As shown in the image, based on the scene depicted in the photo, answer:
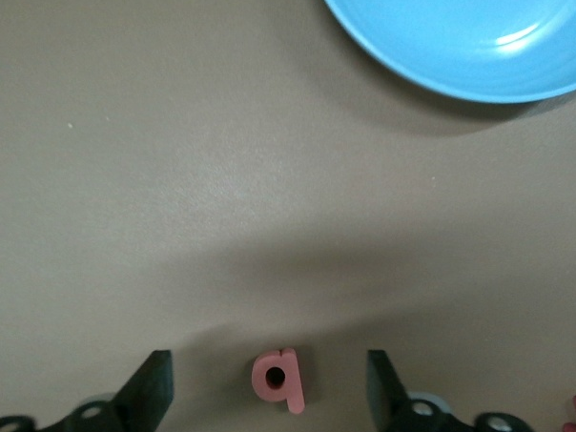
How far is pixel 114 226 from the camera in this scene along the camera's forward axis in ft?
0.64

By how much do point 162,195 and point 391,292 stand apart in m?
0.13

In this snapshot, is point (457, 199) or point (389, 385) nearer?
point (389, 385)

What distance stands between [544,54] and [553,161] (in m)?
0.06

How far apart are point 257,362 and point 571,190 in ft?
0.65

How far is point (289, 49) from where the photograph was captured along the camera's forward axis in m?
0.20

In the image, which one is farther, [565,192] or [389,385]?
[565,192]

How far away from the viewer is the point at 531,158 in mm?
202

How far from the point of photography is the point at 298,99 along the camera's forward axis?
7.83 inches

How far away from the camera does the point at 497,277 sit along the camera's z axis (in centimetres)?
20.0

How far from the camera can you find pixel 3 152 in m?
0.19

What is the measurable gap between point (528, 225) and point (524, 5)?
120mm

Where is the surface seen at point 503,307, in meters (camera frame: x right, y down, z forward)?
(0.119, 0.050, 0.200)

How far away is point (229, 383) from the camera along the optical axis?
195 millimetres

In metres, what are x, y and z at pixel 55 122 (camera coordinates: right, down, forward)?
(-0.122, -0.049, 0.195)

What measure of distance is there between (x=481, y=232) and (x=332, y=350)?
0.10m

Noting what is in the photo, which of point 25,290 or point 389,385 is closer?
point 389,385

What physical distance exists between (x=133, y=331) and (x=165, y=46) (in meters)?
0.15

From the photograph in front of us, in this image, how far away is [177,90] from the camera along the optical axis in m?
0.20

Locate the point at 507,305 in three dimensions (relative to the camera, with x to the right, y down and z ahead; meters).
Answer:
(0.121, 0.049, 0.200)

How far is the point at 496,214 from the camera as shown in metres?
0.20
